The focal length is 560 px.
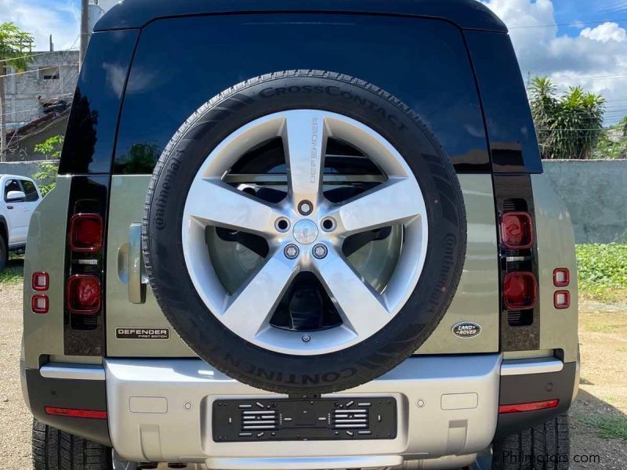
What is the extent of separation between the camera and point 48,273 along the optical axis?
1.90 metres

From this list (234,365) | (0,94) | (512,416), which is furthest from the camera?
(0,94)

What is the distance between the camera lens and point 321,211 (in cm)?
165

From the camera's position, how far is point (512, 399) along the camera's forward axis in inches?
74.0

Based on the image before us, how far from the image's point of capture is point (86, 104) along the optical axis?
75.1 inches

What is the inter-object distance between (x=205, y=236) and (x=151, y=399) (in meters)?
0.55

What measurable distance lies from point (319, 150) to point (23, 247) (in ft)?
33.2

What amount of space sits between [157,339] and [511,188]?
4.23ft

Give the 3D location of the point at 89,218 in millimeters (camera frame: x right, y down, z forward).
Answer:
(-749, -56, 1883)

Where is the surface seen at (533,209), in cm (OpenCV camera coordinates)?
(74, -9, 190)

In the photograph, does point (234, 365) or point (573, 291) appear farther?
point (573, 291)

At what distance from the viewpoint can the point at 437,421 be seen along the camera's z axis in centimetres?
181

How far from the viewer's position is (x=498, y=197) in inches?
74.5

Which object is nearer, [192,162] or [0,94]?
[192,162]

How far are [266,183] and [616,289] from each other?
269 inches

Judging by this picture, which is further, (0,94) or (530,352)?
(0,94)

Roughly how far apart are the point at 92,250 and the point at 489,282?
1.33 m

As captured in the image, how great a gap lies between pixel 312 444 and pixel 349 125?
1.02 meters

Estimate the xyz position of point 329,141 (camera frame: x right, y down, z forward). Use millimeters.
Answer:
(52, -300, 1803)

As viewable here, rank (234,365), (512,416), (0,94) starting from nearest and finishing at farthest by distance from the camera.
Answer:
1. (234,365)
2. (512,416)
3. (0,94)

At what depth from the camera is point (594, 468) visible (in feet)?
9.02

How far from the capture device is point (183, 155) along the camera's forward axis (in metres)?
1.61

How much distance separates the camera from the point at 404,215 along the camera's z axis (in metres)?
1.63
